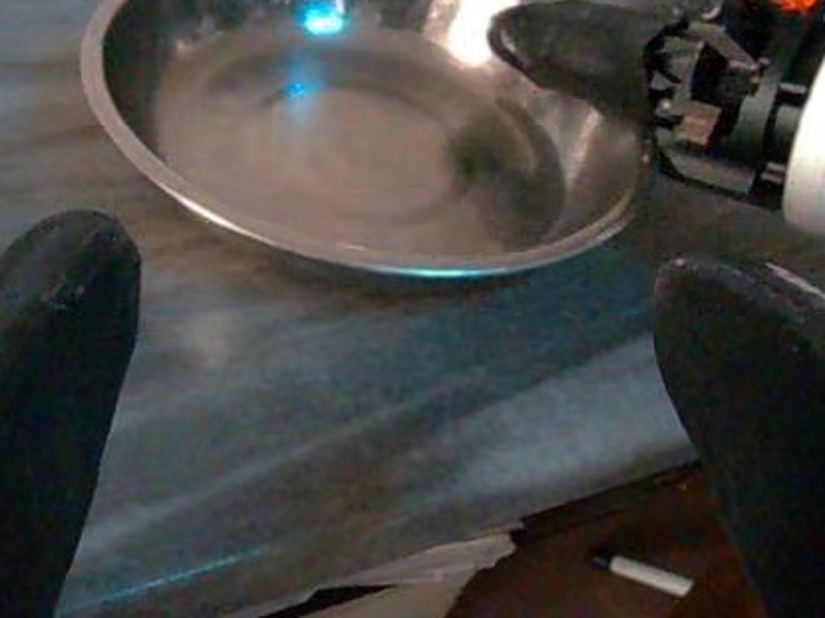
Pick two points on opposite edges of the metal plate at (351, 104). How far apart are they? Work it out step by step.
True size ≈ 17.0 cm
Edges: (89, 29), (637, 186)
Size in the image = sqrt((637 - 89)^2 + (186 - 29)^2) = 570 px
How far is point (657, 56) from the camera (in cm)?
24.4
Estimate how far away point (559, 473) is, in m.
0.185
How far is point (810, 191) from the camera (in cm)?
21.0
